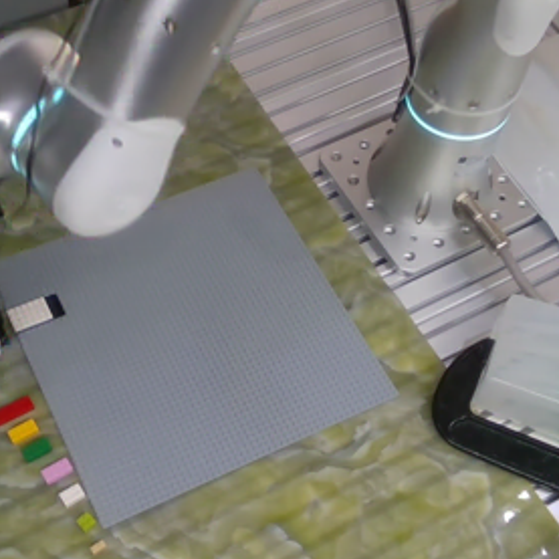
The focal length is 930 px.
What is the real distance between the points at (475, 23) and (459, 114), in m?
0.12
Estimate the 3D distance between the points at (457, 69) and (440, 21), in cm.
5.4
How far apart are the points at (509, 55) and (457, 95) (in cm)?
7.5
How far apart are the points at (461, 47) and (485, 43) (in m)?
0.03
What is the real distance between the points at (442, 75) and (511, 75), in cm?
7.2
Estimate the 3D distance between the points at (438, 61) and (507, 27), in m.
0.10
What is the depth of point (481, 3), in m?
0.92
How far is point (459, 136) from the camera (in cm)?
107.6
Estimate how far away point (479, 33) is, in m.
0.95
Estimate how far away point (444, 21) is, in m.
0.98
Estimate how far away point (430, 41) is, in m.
1.01
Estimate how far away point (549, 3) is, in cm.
91.5
